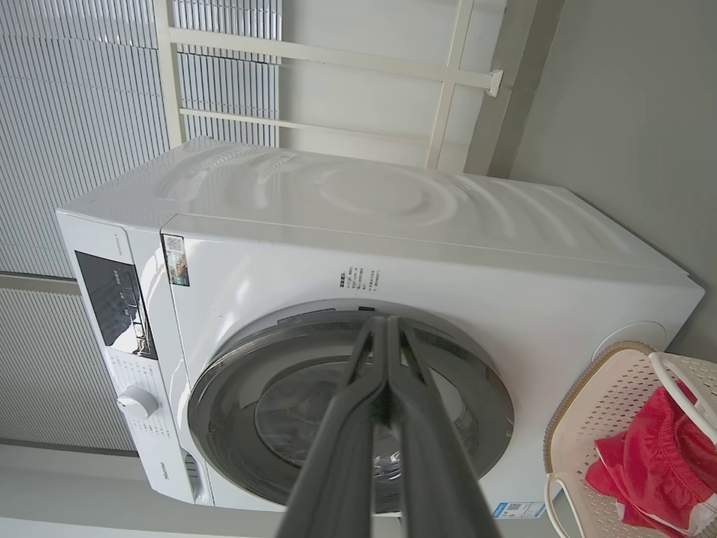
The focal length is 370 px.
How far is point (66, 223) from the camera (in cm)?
42.6
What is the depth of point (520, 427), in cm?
62.4
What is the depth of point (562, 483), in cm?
59.1
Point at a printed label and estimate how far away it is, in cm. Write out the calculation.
Location: (175, 255)
Edges: (172, 235), (179, 285)
Size in the image = √((179 - 172)² + (285 - 235)²) = 50 px
Real size ≈ 6.5 cm
Depth = focal length × real size / size in the image = 370 × 6.5 / 50 = 48.1 cm
